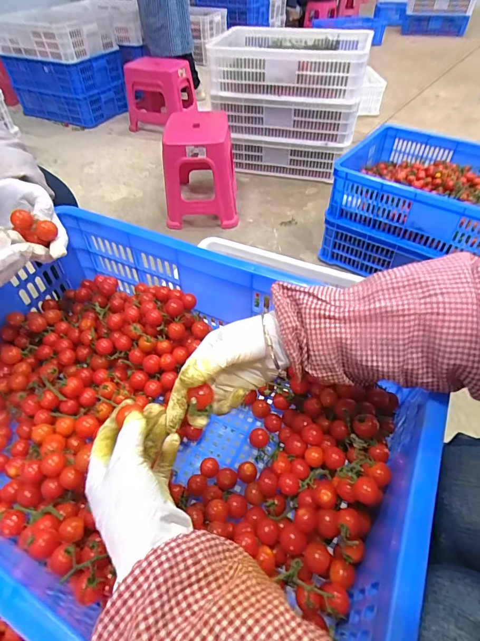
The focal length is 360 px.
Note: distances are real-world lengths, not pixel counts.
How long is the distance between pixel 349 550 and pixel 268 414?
0.18 meters

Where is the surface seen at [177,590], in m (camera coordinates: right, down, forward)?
(-0.035, 0.153, 0.203)

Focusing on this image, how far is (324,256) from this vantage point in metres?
1.25

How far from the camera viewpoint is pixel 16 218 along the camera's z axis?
16.86 inches

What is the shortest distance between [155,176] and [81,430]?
1543mm

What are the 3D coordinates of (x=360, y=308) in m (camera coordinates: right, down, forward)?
(0.109, -0.011, 0.324)

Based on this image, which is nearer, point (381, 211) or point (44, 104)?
point (381, 211)

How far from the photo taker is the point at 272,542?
36.7 centimetres

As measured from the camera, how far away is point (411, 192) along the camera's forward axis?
0.94m

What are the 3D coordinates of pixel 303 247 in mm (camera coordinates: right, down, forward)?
(234, -271, 1326)

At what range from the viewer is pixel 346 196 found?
1.08 metres

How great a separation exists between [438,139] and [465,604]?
130.2 centimetres

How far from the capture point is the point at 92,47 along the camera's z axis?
199.6 centimetres

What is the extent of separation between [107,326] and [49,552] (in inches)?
11.53

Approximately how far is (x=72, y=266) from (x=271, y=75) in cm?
123.3

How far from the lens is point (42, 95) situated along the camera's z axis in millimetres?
2196

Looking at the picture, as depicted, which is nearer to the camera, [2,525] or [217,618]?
[217,618]

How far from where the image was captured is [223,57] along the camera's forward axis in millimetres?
1385

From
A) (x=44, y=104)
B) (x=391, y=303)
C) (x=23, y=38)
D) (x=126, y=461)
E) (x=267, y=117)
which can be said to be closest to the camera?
(x=126, y=461)

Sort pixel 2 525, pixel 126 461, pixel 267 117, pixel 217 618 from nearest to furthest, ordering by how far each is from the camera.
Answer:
pixel 217 618
pixel 126 461
pixel 2 525
pixel 267 117

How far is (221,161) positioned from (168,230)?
33.1cm

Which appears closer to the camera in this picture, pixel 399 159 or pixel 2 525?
pixel 2 525

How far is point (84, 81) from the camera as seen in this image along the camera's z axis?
80.92 inches
